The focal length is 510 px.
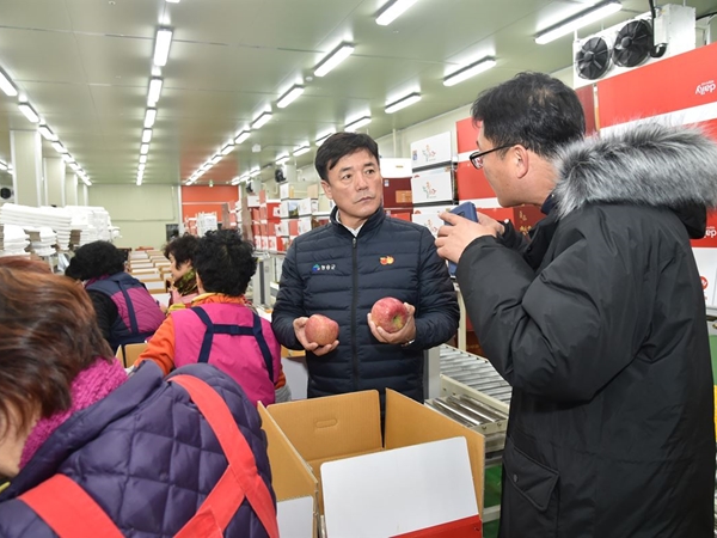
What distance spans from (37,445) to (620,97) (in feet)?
11.3

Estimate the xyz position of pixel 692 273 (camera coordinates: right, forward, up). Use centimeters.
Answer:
(66, 103, -1)

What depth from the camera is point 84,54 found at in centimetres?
831

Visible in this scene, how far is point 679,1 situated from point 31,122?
14.0 metres

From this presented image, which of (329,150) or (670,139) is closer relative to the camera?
(670,139)

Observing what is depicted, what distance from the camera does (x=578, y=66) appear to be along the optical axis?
3493 millimetres

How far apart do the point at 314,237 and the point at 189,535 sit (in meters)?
1.55

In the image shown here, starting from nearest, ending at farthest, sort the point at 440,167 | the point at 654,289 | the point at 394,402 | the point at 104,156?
the point at 654,289 < the point at 394,402 < the point at 440,167 < the point at 104,156

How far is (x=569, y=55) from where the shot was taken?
375 inches

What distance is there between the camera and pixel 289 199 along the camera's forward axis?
34.6ft

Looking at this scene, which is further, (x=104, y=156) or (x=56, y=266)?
(x=104, y=156)

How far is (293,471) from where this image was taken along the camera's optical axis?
4.68 ft

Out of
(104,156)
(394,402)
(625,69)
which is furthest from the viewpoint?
(104,156)

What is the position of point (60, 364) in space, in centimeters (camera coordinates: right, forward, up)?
(-45, 77, -14)

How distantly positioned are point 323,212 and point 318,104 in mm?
4142

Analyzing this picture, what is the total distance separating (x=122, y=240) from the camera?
2826 centimetres

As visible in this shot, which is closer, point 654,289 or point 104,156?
point 654,289

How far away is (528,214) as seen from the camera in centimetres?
426

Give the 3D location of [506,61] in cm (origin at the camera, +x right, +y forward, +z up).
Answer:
(279, 975, 392)

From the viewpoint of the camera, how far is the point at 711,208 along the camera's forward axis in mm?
1066

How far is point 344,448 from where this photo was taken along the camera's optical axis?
1.86m

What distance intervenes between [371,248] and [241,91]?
32.7ft

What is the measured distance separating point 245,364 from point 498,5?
6.99 metres
